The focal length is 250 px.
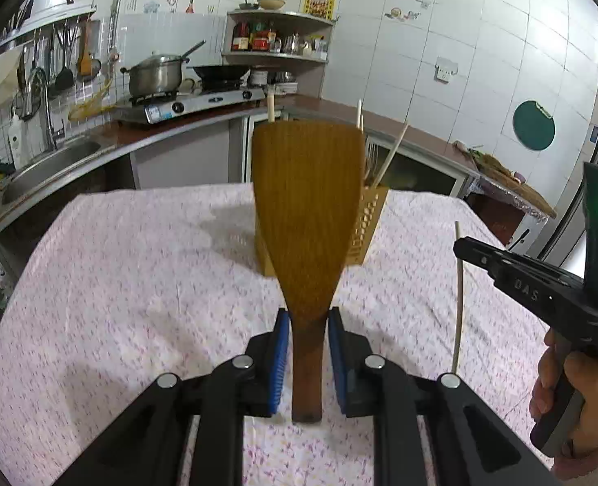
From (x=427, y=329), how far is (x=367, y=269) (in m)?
0.13

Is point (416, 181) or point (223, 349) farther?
point (416, 181)

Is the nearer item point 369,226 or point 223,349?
point 223,349

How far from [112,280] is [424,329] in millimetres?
429

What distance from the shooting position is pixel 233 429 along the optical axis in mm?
49

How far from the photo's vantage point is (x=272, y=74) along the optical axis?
157.4cm

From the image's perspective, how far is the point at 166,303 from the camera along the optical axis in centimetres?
26.9

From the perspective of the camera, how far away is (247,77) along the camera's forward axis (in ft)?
4.75

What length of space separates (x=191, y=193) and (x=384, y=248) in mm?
371

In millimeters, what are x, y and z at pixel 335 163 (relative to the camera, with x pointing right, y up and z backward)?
(15, 33, -99)

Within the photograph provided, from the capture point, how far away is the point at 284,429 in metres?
0.19

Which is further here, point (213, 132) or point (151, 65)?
point (213, 132)

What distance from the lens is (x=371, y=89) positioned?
1.47m

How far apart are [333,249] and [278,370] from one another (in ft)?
0.18

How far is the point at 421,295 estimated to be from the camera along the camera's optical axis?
0.34 meters

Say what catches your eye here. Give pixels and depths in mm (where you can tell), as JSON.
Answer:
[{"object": "sink", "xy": [49, 165]}, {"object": "chopstick", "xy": [459, 295]}, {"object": "steel pot", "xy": [155, 79], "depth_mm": 728}, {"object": "wooden spatula", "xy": [308, 209], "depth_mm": 103}]

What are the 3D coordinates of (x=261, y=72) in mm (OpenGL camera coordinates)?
(-279, 1230, -1503)

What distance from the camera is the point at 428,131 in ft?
4.67
